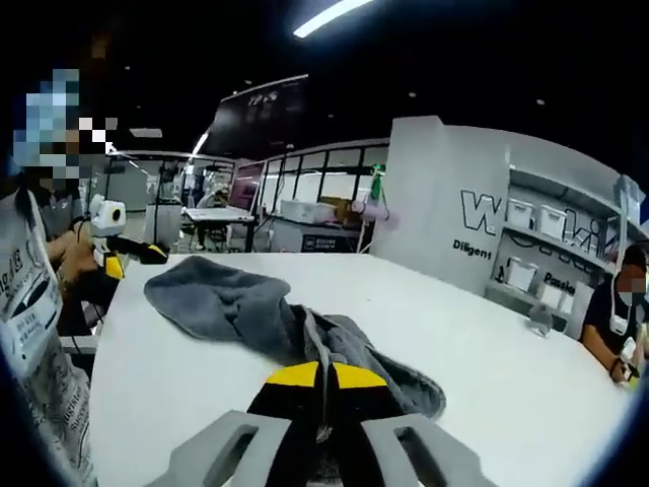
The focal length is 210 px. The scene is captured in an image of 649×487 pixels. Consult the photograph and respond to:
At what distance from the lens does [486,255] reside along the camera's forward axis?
196.6 cm

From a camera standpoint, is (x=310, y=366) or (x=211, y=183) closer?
(x=310, y=366)

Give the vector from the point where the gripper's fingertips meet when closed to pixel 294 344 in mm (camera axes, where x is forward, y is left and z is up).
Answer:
(156, 55, -62)

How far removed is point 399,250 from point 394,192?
77.6 centimetres

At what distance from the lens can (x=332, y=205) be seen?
2.81m

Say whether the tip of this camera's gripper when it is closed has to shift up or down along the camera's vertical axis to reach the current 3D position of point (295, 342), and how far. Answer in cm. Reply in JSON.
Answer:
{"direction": "down", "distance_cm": 6.0}

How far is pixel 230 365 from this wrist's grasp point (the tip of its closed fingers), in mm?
194

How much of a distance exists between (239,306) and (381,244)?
267.7 cm

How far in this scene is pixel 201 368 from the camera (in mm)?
214

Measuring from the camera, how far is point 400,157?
2542 millimetres

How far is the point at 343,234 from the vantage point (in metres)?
2.70

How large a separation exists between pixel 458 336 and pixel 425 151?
2.69 m

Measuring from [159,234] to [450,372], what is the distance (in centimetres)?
376.4

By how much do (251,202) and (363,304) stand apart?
60.6 cm

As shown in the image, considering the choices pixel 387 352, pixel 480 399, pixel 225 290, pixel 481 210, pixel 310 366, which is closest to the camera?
pixel 310 366

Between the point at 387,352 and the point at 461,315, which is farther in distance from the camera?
the point at 461,315

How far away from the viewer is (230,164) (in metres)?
5.93

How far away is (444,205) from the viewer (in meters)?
2.29

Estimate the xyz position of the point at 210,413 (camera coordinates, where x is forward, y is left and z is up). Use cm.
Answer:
(15.6, 12.0, -15.9)

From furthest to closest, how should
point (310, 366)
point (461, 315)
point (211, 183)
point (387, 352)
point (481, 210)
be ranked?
point (211, 183) > point (481, 210) > point (461, 315) > point (387, 352) > point (310, 366)

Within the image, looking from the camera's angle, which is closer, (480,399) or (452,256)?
(480,399)

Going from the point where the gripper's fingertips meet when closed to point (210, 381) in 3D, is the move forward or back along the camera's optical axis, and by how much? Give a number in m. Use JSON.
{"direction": "forward", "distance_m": 0.072}

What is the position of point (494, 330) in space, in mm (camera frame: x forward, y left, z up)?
(463, -499, -205)

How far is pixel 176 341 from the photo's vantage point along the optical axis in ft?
0.80

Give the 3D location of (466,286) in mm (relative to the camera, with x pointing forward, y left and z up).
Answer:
(2133, -1676, -303)

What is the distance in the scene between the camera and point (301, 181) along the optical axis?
5.16 metres

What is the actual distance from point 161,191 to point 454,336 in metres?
3.78
